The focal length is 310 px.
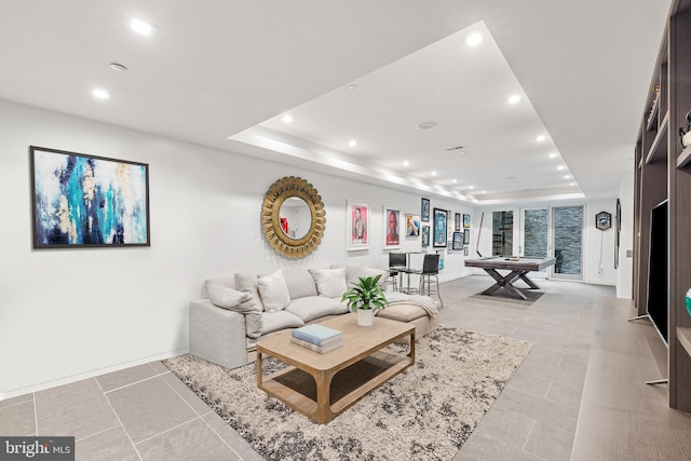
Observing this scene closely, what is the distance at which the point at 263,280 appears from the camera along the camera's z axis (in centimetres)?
390

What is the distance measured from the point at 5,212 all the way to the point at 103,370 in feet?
5.28

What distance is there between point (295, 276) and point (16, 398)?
9.26 ft

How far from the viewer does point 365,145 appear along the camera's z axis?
4.66m

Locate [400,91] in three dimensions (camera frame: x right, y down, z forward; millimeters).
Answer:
(508, -1296, 2920)

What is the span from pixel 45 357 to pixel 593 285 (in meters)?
11.1

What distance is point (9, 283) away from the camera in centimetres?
255

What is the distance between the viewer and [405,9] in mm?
1483

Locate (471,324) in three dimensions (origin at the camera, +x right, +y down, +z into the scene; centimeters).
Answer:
(187, 140, 466)

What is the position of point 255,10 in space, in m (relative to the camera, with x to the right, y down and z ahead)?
(-0.44, -1.07, 1.52)

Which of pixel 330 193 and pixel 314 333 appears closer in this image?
pixel 314 333

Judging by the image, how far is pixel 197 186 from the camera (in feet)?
12.1

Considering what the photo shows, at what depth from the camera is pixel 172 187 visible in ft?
11.4

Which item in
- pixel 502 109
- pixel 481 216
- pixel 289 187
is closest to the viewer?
pixel 502 109

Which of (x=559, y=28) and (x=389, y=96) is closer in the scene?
(x=559, y=28)

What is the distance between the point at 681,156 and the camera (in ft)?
3.40

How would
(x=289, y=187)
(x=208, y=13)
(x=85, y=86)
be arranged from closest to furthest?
(x=208, y=13), (x=85, y=86), (x=289, y=187)

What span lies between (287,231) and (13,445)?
3.22 metres

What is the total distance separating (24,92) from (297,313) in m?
3.12

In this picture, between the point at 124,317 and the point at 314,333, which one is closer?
the point at 314,333

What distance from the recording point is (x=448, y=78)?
2674mm

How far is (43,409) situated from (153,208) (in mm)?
1872

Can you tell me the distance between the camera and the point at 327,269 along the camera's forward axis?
16.6ft
